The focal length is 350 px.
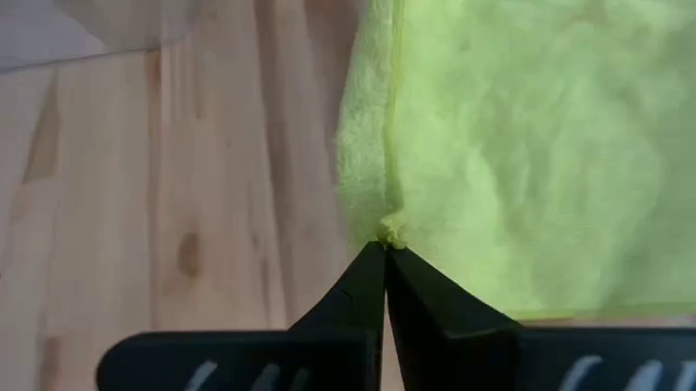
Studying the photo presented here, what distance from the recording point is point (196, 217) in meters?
0.25

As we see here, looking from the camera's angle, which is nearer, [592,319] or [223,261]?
[592,319]

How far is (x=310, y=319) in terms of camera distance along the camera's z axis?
0.200 feet

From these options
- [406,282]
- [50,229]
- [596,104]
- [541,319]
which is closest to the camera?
[406,282]

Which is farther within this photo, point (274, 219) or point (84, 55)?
point (84, 55)

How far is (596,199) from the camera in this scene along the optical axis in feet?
0.63

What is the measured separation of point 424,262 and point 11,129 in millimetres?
393

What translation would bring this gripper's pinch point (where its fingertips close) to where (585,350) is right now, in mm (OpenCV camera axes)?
(13, -3, -74)

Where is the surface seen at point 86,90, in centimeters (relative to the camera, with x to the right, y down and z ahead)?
(-23.6, -9.3, 30.6)

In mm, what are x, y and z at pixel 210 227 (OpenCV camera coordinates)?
(-102, 22, 249)

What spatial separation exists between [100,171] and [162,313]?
13.1 cm

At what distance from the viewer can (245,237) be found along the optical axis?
0.795 ft

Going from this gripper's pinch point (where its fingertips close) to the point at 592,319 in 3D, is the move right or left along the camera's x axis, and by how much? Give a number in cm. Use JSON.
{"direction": "right", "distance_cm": 11.2}

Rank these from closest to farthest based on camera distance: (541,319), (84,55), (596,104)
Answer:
(541,319), (596,104), (84,55)

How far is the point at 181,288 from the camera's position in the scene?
239 mm

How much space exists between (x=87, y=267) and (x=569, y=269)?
316 mm

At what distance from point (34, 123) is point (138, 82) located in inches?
3.96

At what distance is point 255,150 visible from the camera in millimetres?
262

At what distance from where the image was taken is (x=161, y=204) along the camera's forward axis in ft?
0.85

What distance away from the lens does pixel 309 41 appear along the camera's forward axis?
0.28m

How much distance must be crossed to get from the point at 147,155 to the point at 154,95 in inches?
2.19

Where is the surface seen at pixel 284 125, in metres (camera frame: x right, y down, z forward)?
(-0.053, -0.054, 0.264)

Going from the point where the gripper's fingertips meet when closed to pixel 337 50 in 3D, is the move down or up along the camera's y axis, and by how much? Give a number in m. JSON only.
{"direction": "up", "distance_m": 0.134}

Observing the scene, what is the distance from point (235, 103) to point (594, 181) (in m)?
0.25

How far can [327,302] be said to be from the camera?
67mm

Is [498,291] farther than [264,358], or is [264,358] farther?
[498,291]

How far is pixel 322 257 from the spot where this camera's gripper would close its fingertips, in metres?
0.13
